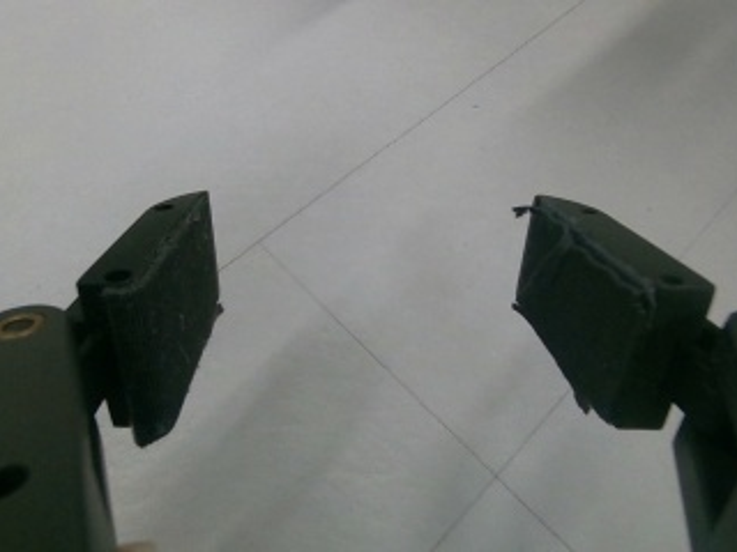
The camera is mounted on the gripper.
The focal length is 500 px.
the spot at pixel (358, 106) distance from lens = 184 mm.
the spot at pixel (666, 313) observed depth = 76 mm.
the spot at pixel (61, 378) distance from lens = 64 mm.
